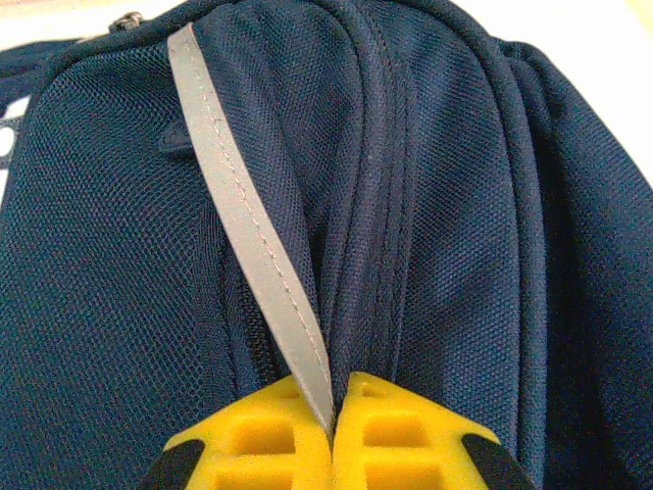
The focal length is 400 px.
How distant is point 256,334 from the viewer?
0.095 m

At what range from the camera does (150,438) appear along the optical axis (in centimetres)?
9.8

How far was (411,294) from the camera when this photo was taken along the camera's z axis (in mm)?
97

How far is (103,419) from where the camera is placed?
0.100m

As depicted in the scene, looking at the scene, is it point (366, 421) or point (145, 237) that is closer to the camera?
point (366, 421)

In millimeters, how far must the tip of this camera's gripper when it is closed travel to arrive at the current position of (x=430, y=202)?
52

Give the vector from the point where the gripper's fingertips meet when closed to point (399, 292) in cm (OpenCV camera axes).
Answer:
(1.5, -2.4, 0.1)

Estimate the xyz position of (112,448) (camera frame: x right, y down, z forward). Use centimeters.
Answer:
(-5.3, 5.1, 9.9)

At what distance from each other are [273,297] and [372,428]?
0.095 feet

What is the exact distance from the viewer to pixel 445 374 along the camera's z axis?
90 millimetres

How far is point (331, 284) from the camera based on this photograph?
0.084 m

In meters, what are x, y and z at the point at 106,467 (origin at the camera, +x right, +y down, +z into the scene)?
(-0.055, 0.055, 0.098)

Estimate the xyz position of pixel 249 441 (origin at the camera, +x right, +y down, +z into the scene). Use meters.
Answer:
(-0.013, 0.034, 0.069)

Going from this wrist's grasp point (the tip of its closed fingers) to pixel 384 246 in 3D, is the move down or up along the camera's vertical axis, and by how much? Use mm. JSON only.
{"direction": "up", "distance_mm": 34}

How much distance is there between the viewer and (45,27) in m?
0.389

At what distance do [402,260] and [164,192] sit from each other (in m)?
0.065

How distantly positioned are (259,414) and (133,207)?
0.067 meters

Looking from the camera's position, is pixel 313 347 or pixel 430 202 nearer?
pixel 313 347

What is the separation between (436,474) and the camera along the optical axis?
0.058 m

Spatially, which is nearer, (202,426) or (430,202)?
(202,426)

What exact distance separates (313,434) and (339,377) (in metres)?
0.017

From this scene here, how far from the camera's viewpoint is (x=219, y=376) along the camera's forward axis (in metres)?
0.097

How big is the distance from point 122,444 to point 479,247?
99 millimetres

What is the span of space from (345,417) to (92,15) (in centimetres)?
48.6

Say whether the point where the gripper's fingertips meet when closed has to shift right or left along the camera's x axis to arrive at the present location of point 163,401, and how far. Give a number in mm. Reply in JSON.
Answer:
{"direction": "left", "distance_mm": 42}
